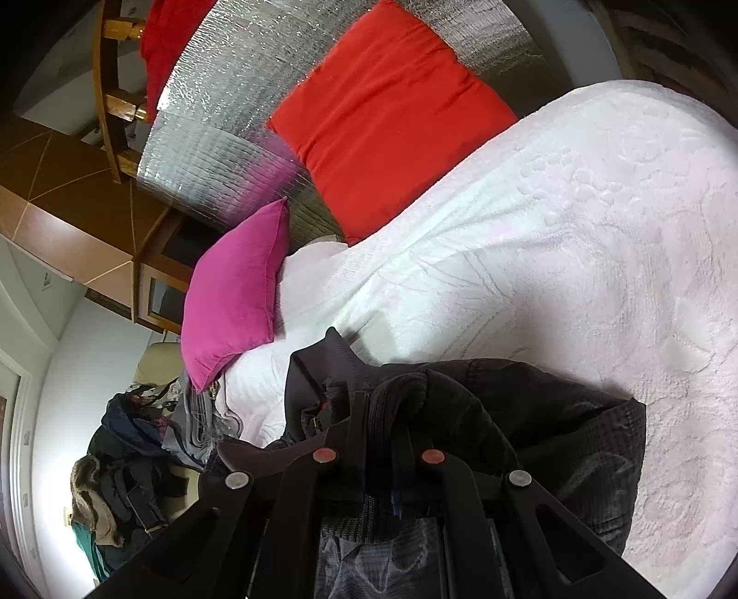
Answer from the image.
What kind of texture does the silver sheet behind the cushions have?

It has a shiny, crinkled, foil-like texture.

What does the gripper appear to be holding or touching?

It appears to be gripping a dark jacket or similar garment.

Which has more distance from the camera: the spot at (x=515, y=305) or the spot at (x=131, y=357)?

the spot at (x=131, y=357)

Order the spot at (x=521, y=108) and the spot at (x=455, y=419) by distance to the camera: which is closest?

the spot at (x=455, y=419)

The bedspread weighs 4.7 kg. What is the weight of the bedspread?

4.7 kg

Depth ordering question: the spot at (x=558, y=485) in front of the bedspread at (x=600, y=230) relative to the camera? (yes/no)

yes

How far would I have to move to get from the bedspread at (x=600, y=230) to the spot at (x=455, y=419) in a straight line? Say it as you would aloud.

two hundred two millimetres

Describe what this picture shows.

A gripper reaches toward a dark garment on a bed with a pale bedspread and bright cushions, while a pile of clothes sits off to the side.

